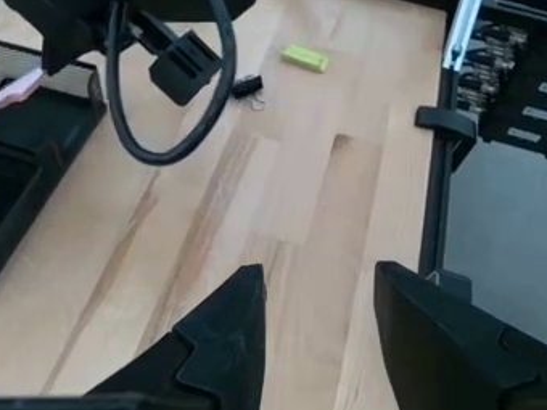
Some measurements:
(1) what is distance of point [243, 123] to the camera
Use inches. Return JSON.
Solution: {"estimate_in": 19.5}
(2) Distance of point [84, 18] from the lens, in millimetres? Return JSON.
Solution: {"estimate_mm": 264}
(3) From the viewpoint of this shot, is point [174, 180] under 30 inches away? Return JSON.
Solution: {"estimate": true}
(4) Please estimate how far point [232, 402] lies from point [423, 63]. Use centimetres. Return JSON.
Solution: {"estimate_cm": 56.7}
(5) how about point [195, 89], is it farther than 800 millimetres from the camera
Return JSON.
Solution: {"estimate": false}
